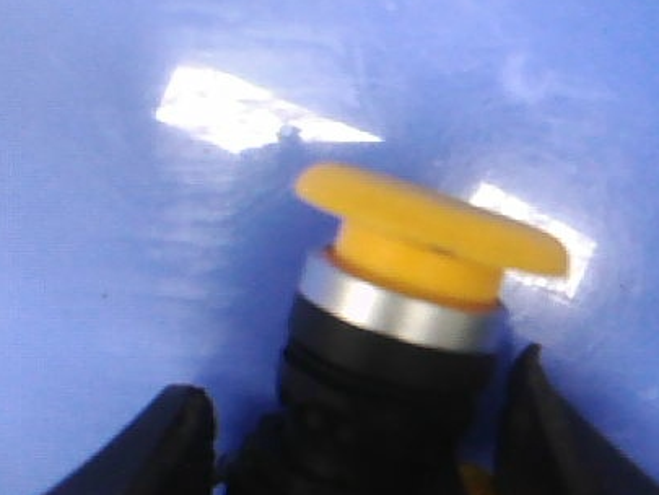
(1) Tell me how far into the scene pixel 279,285 sits, measured from the camera. In centimeters, please.
Solution: 12.8
(2) Distance of pixel 366,310 from the lens? In centimeters, please.
Solution: 10.4
(3) So how far away from us is pixel 30,403 in this picture? In centimeters, please.
Solution: 13.2
(4) Give me the range from the camera to pixel 472,96. In centimeters, please.
Solution: 12.5
(5) If I drew a straight line from pixel 472,96 to pixel 30,403, how long would it be? In centimeters, please.
Solution: 8.6
(6) i need the depth for pixel 557,240
In centimeters, please.
Solution: 12.5
